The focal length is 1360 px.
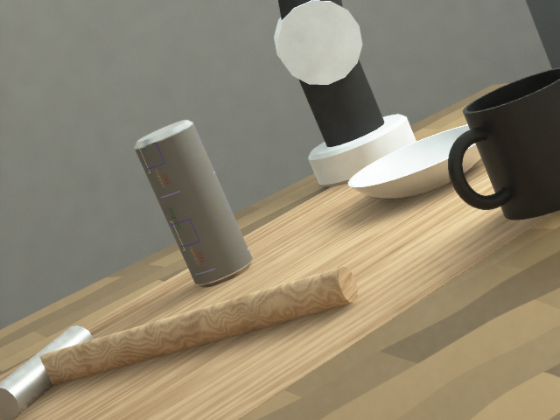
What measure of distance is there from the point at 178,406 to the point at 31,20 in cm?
380.4

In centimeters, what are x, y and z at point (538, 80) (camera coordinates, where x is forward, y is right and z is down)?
(96.9, 18.4, -9.2)

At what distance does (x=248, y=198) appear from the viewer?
458.2cm

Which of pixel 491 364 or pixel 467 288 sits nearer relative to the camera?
pixel 491 364

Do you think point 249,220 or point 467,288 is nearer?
point 467,288

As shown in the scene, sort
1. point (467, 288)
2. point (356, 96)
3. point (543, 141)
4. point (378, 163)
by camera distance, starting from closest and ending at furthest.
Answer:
point (467, 288) → point (543, 141) → point (378, 163) → point (356, 96)

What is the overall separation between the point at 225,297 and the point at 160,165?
0.123 m

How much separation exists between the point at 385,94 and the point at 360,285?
3574mm

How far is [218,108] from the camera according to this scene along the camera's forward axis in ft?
14.837

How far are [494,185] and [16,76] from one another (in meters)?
3.766

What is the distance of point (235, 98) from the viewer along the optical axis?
451.2cm

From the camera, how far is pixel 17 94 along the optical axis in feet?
14.945

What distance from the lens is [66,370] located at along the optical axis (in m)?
1.005

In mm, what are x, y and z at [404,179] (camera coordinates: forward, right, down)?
(1105, 101, -25)

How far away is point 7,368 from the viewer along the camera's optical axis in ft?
3.796

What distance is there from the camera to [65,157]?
4591 mm

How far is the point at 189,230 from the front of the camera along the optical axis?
44.05 inches

